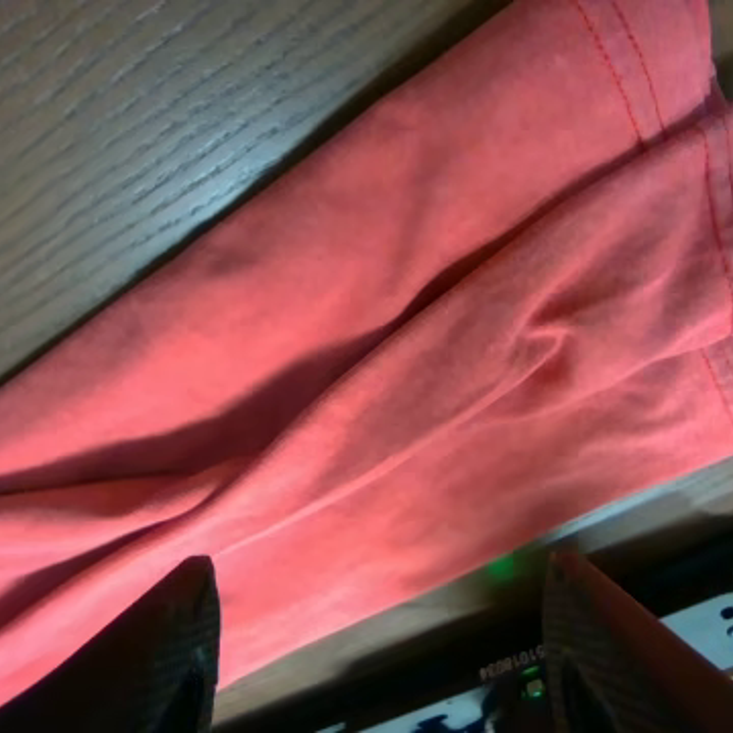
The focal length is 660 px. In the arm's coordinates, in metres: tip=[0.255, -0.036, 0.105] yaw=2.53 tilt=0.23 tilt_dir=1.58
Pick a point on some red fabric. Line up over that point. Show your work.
Red fabric: at (457, 345)
Going straight down, the gripper lands at: (328, 270)
Gap right in the picture ≈ 0.035 m
Gap up in the picture ≈ -0.021 m
Picture right, in the arm's axes = (cos(yaw), sin(yaw)) = (cos(2.53), sin(2.53)) = (-0.819, 0.574)
Picture up, in the arm's axes = (-sin(yaw), cos(yaw)) = (-0.574, -0.819)
Move = gap right × picture right + gap up × picture up = 0.035 × (-0.819, 0.574) + (-0.021) × (-0.574, -0.819) = (-0.017, 0.037) m
Target = tip + move = (0.255, -0.036) + (-0.017, 0.037) = (0.238, 0.001) m
Distance to move = √((-0.017)² + 0.037²) = 0.041 m
Already lined up (within 0.02 m)? 0.041 ≥ 0.02, so no
